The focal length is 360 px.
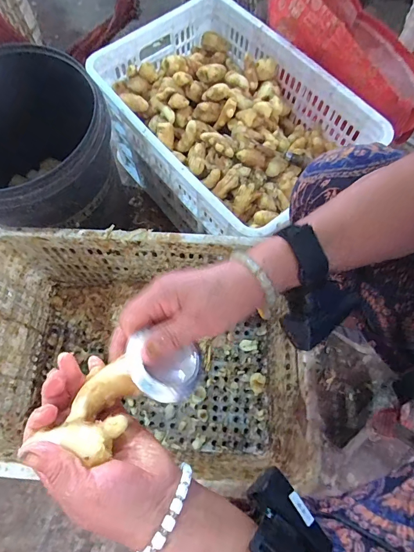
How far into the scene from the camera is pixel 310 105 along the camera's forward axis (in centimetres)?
76.4

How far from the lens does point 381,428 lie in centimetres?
71.5

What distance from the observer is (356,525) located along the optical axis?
363mm

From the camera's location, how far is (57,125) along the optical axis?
750 mm

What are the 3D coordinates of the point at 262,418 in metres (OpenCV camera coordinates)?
(0.109, 0.287, 0.729)

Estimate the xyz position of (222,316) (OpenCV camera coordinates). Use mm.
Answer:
(11, 32, 284)

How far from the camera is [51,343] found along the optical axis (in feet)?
2.534

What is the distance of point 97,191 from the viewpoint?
0.643m

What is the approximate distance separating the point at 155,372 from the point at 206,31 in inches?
32.78

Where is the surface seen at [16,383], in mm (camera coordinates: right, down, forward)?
(-365, 205, 658)

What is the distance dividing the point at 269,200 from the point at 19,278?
0.508 m

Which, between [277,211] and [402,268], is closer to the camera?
[402,268]

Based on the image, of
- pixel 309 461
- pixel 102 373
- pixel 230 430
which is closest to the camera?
pixel 102 373

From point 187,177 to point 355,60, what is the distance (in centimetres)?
39.6

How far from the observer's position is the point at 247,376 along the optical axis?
756mm

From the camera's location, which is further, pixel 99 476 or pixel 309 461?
pixel 309 461

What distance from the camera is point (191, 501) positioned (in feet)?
0.849

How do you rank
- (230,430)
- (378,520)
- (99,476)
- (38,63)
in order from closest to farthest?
(99,476) → (378,520) → (38,63) → (230,430)

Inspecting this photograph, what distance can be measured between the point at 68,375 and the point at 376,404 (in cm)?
66.1

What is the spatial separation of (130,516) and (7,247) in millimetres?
509

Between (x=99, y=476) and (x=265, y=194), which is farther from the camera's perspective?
(x=265, y=194)

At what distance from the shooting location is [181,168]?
0.615m

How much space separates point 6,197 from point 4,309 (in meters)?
0.211
